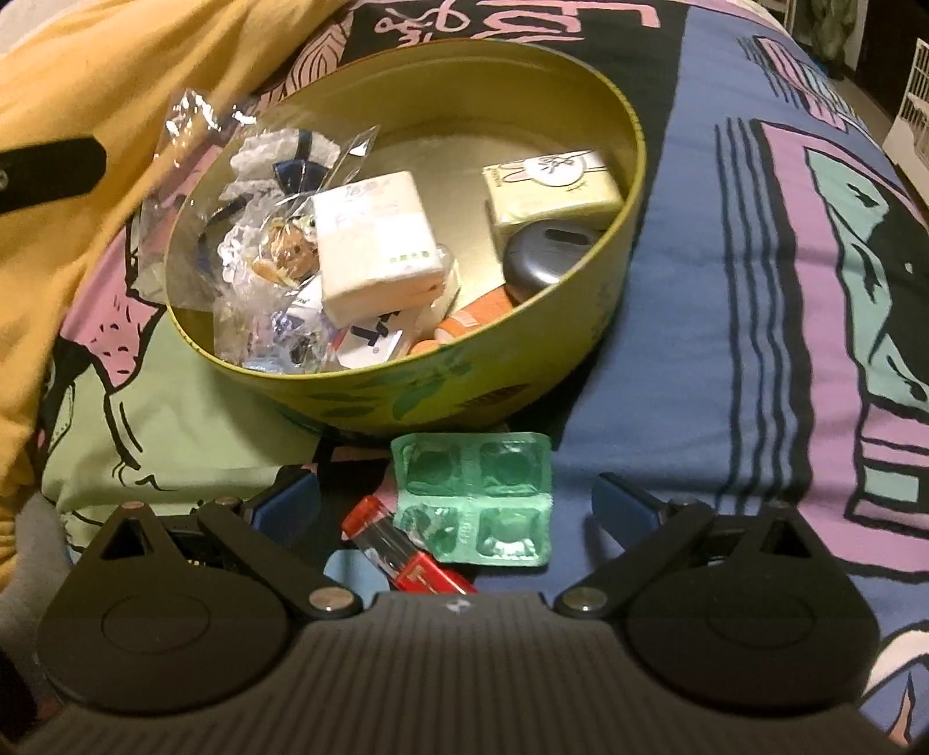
Prompt: Does the green foil blister pack measure less than 0.2 metres from side to side? (yes/no)
Response: Yes.

